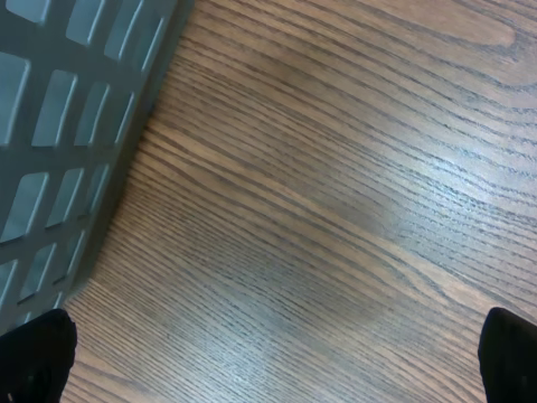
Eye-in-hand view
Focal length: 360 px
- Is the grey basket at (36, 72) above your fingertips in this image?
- Yes
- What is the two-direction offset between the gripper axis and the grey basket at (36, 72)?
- Left by 3.1 inches, up by 2.3 inches
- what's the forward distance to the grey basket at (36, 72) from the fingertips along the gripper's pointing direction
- Approx. 2.3 inches
